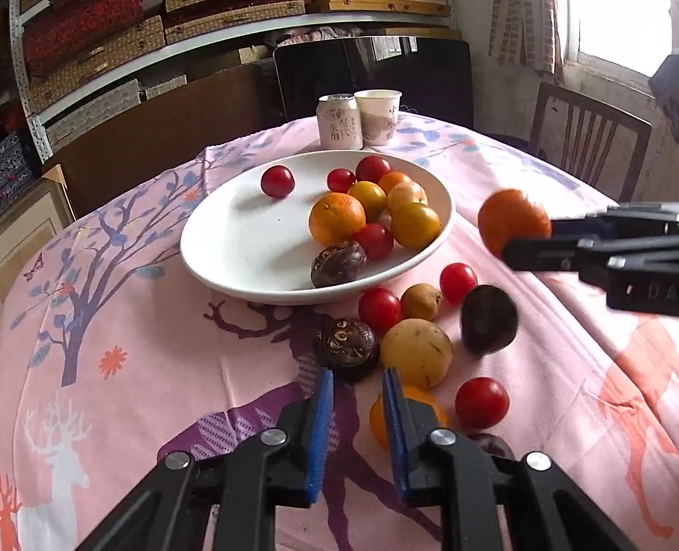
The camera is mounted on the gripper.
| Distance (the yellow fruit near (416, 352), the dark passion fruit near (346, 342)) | 1.7 inches |
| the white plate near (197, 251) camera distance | 10.4 inches |
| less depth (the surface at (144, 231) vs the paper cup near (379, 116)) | The surface at (144, 231) |
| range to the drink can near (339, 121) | 16.5 inches |
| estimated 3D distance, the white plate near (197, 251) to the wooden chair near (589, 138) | 38.0 inches |
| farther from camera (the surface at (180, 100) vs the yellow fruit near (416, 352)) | The surface at (180, 100) |
